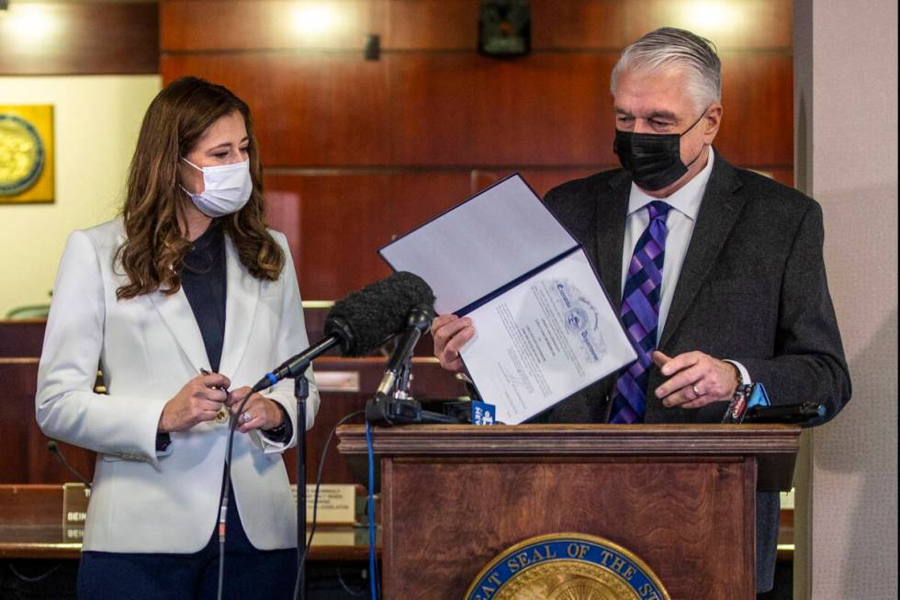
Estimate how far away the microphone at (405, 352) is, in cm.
394.1
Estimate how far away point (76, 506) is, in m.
6.192
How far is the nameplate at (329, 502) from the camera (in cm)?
627.8
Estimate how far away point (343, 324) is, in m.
3.945
